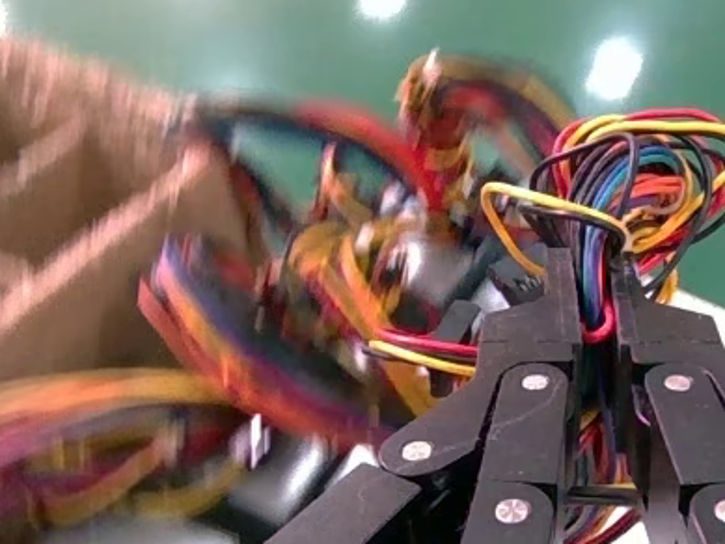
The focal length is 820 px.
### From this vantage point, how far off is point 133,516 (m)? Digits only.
0.33

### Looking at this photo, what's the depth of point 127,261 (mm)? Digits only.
399

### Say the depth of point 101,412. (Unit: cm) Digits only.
31

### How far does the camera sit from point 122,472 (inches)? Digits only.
13

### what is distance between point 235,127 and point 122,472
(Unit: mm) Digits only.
154

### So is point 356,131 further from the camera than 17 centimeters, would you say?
yes

